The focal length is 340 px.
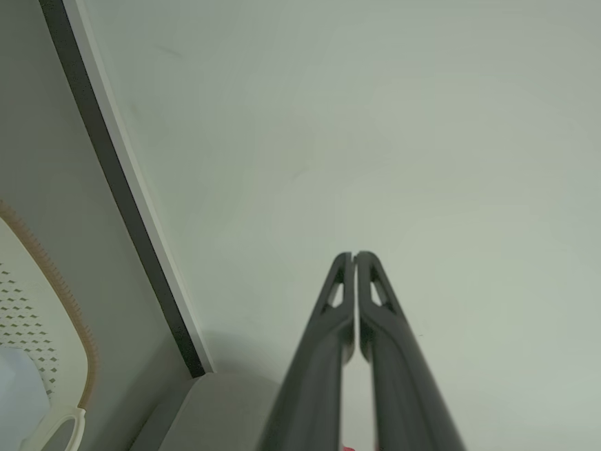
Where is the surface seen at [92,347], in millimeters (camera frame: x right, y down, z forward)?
(-253, 150, 437)

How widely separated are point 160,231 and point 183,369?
39.4 cm

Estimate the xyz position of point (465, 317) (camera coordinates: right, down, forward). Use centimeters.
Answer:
(36.3, 20.3, 69.1)

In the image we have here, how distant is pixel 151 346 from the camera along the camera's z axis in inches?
30.72

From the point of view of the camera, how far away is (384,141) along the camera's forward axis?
1.824 feet

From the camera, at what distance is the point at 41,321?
42.6 centimetres

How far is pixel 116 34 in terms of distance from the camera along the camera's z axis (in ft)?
1.84

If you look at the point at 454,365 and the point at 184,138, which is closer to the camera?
the point at 184,138

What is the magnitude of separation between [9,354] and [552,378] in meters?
1.04

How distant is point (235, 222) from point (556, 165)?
0.59 meters

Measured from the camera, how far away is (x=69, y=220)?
23.74 inches

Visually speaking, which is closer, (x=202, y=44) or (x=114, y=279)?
(x=202, y=44)

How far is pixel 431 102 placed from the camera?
0.51 metres

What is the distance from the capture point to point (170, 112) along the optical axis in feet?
1.98

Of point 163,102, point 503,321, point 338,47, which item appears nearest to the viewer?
point 338,47

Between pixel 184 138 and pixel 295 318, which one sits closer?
pixel 184 138

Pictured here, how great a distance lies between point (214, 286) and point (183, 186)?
23.5cm

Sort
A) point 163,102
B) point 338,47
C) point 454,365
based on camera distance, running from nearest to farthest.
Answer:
1. point 338,47
2. point 163,102
3. point 454,365

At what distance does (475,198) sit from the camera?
0.57 metres

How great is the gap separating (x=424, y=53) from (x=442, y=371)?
702mm

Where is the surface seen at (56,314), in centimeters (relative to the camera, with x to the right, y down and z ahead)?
(-28.2, 10.4, 42.0)

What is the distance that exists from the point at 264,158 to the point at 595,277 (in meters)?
0.69

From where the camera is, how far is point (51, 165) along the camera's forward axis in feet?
1.89
